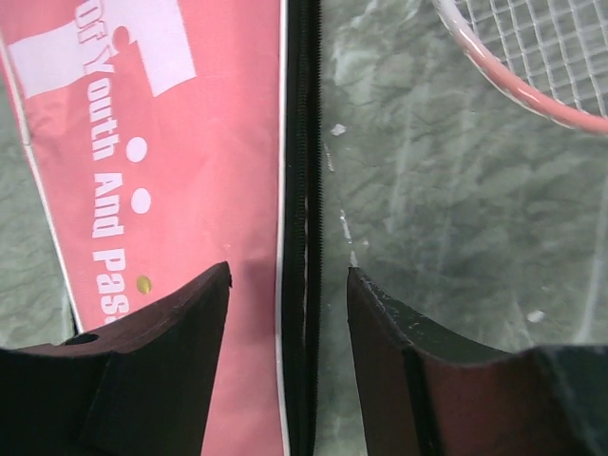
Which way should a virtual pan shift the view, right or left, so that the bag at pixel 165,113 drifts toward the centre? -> Left.
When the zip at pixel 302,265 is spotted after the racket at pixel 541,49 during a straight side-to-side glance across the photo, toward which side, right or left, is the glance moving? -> Left.
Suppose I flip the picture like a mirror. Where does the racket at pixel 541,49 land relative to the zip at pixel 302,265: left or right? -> Left.
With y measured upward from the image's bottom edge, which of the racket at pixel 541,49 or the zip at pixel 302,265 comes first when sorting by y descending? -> The racket.
